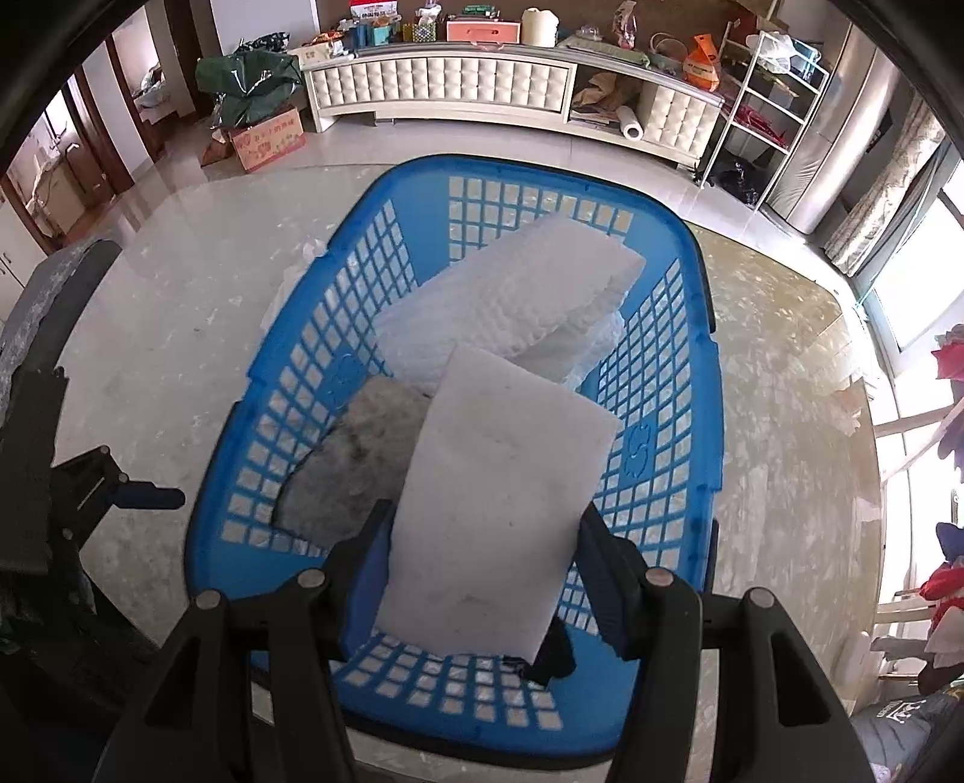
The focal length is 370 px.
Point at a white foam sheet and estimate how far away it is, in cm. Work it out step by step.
Position in the image: (510, 455)
Edge pixels: (405, 483), (575, 544)
Apparent span = √((575 − 405)² + (544 − 483)²) = 181 px
Real span ≈ 5.6 cm
Distance = focal length × real span ÷ apparent span = 370 × 5.6 ÷ 181 = 11.4 cm
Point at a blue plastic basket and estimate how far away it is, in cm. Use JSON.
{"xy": [437, 208], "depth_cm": 23.6}
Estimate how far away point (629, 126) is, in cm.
103.9
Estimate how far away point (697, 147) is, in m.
1.02
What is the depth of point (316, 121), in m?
1.10
